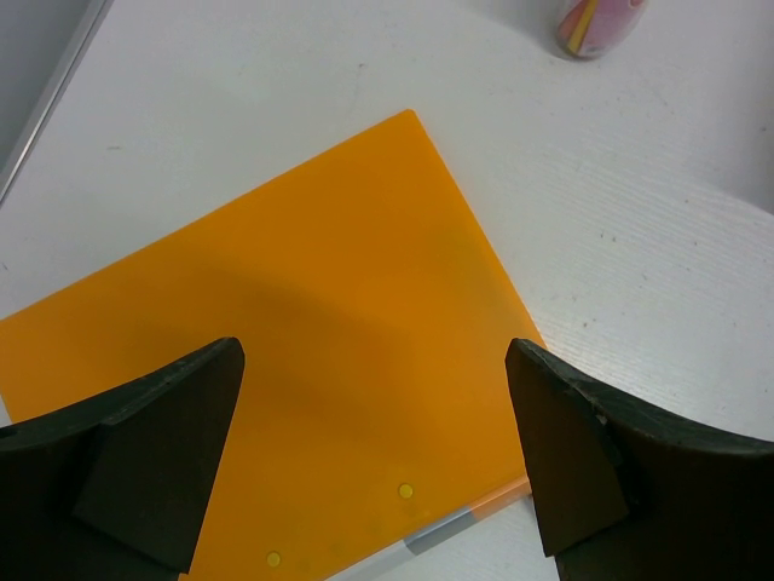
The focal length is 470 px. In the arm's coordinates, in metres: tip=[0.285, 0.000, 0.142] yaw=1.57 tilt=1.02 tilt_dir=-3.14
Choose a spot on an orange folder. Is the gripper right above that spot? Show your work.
Orange folder: pixel (356, 277)
Spot straight below the gripper: (383, 355)
Error right in the picture ≈ -0.016 m
Error up in the picture ≈ 0.047 m
Picture right, in the arm's axes = (cos(yaw), sin(yaw)) = (cos(1.57), sin(1.57)) = (0.001, 1.000)
Picture up, in the arm's axes = (-sin(yaw), cos(yaw)) = (-1.000, 0.001)
Move = error right · picture right + error up · picture up = -0.016 · (0.001, 1.000) + 0.047 · (-1.000, 0.001) = (-0.047, -0.016) m
New position = tip + move = (0.285, 0.000) + (-0.047, -0.016) = (0.238, -0.016) m
Distance to move = √((-0.047)² + (-0.016)²) = 0.050 m
Lined up (within 0.02 m)? 0.050 ≥ 0.02, so no
